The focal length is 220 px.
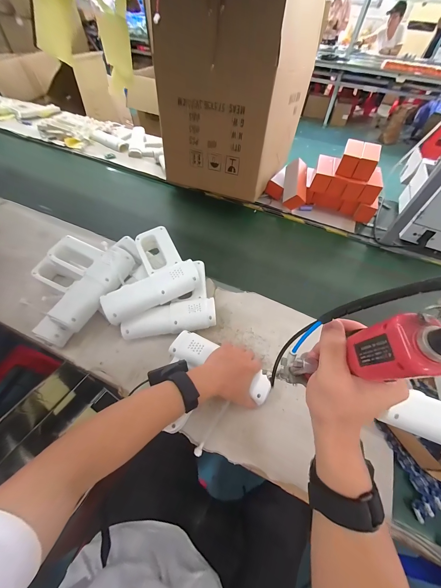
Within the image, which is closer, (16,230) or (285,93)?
(285,93)

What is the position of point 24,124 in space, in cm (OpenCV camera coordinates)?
(-127.2, -110.0, 145.7)

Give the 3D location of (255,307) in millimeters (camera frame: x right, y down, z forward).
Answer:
(89, 35, 575)

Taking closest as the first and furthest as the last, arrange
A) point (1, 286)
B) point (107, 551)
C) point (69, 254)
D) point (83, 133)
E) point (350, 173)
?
point (107, 551), point (69, 254), point (1, 286), point (350, 173), point (83, 133)

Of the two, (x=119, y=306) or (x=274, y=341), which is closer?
(x=119, y=306)

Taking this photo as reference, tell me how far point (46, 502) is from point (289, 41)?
0.979m

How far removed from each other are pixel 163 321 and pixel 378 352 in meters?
0.407

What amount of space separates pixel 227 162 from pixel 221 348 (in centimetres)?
62.0

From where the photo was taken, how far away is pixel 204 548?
18.29 inches

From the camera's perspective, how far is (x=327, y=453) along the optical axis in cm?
21.6

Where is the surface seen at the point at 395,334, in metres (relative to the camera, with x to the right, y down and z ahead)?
(0.114, 0.027, 0.147)

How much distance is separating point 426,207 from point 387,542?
849 millimetres

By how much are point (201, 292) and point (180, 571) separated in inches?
20.44

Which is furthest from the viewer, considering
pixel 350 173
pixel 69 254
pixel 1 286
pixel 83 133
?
pixel 83 133

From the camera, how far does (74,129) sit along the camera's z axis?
1.149 m

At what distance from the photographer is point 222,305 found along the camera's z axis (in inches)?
22.80

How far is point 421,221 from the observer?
0.719 m

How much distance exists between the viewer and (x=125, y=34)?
0.315 meters

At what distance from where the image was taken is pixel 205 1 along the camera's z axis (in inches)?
20.84

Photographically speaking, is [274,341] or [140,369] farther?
[274,341]

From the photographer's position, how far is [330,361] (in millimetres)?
195

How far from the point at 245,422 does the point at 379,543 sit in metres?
0.258

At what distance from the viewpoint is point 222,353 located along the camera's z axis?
436 mm
